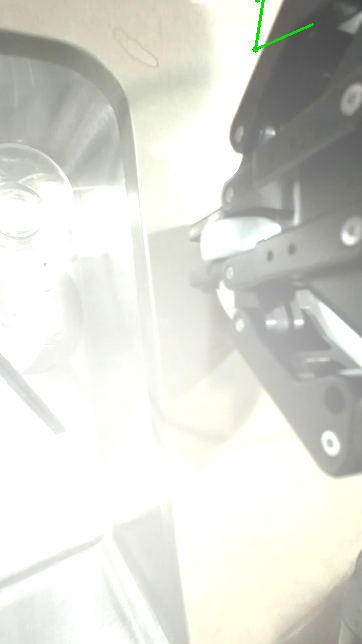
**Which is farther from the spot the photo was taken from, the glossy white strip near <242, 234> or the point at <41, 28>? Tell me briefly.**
The point at <41, 28> lies farther out.

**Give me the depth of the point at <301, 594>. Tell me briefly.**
The camera is 11 inches from the point at <301, 594>.

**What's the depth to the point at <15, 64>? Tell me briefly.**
Close to 7 inches.

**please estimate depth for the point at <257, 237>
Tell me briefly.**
Its depth is about 5 inches.

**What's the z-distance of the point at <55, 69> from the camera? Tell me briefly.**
8 inches, roughly.

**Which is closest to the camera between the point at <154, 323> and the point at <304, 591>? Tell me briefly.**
The point at <154, 323>, it seems.

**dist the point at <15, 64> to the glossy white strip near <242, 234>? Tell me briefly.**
My estimate is 6 inches.

